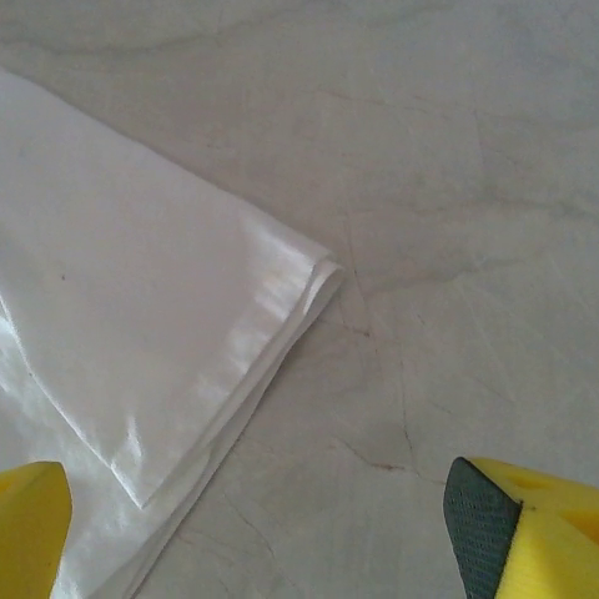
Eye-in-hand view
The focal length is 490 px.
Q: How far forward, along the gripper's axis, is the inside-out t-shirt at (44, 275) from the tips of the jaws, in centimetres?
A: 16.8 centimetres or so.
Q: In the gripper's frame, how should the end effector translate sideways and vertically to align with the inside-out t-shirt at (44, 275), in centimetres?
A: Shift 11.0 centimetres to the left and 2.9 centimetres down.
